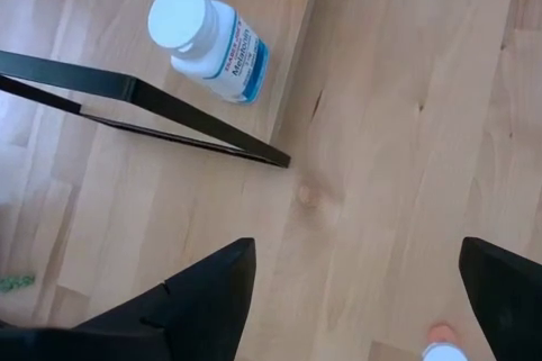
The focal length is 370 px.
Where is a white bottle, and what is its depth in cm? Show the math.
Position in the image: (215, 46)
Edges: (152, 7), (263, 74)
Size in pixels = sqrt((263 - 152)^2 + (74 - 7)^2) = 130 px
Actual size ≈ 8.6 cm
Depth = focal length * actual size / size in pixels = 370 * 8.6 / 130 = 24.5 cm
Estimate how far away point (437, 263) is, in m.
0.279
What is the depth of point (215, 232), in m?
0.335
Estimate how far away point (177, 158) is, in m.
0.354
